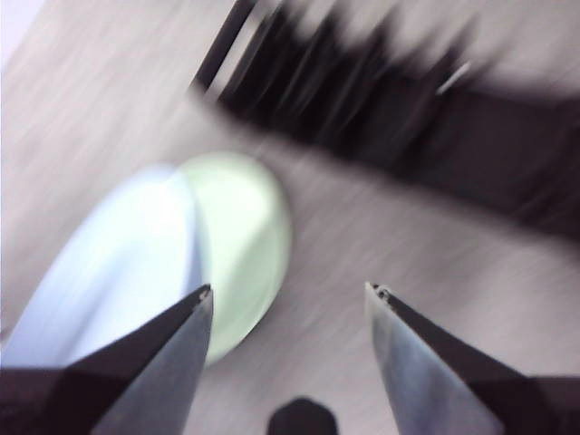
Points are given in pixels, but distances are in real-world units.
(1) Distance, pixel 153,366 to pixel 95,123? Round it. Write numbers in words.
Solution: Fifty-six centimetres.
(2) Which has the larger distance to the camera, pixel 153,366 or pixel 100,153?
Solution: Pixel 100,153.
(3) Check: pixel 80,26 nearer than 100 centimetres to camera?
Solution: Yes.
